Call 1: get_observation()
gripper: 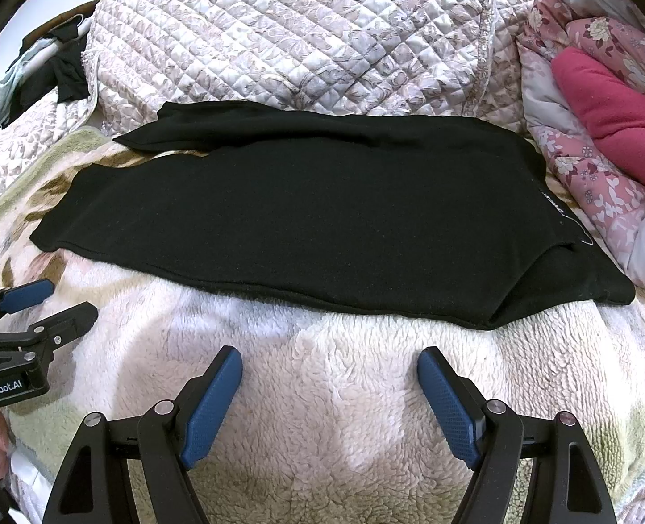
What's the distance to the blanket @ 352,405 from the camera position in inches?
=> 3.7 inches
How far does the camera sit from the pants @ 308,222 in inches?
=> 6.4 inches
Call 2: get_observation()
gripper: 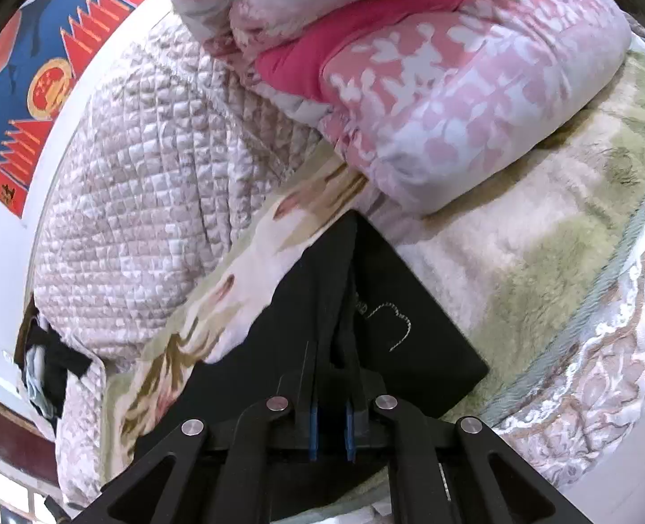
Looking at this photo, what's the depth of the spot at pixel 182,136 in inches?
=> 16.8 inches
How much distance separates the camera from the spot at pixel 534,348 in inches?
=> 4.5 inches
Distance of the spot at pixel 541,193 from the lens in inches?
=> 5.9 inches
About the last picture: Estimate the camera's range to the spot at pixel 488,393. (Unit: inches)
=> 4.9 inches
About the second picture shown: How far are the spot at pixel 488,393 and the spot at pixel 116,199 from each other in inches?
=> 26.3 inches
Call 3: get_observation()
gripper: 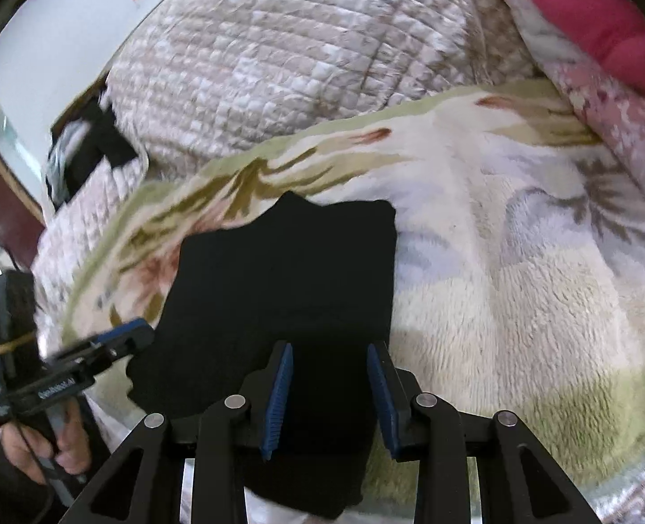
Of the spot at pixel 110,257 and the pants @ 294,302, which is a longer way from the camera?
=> the spot at pixel 110,257
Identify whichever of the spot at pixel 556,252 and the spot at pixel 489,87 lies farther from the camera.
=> the spot at pixel 489,87
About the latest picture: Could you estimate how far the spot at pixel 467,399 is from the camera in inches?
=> 4.3 inches
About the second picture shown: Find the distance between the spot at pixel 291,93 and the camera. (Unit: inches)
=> 13.2 inches
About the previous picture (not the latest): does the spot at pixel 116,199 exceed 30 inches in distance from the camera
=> no
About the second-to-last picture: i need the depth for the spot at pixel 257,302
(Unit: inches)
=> 13.9 inches
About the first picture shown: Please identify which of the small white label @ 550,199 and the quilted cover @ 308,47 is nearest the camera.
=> the small white label
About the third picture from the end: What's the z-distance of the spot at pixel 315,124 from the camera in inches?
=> 10.4 inches
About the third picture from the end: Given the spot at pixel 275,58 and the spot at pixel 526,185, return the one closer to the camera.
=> the spot at pixel 526,185
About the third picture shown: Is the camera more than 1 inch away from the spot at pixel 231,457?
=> yes
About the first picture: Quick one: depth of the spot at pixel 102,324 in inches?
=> 4.7 inches
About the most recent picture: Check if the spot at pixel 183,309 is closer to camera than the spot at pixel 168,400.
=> no
